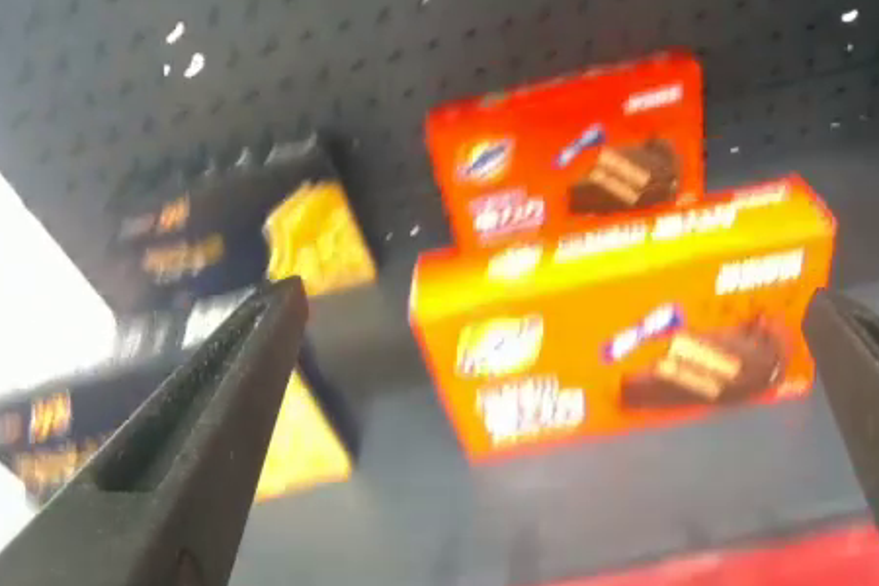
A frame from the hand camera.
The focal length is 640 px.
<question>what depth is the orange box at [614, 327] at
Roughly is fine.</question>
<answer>The estimated depth of the orange box at [614, 327] from the camera is 27 cm.</answer>
